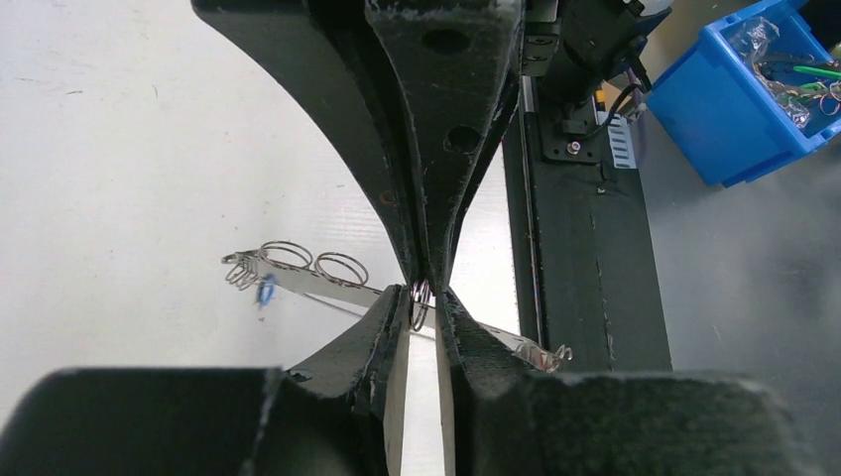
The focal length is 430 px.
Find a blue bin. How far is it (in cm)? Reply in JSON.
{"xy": [737, 136], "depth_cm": 43.8}
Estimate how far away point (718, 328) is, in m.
0.447
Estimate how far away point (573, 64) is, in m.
0.435
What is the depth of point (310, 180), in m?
0.413
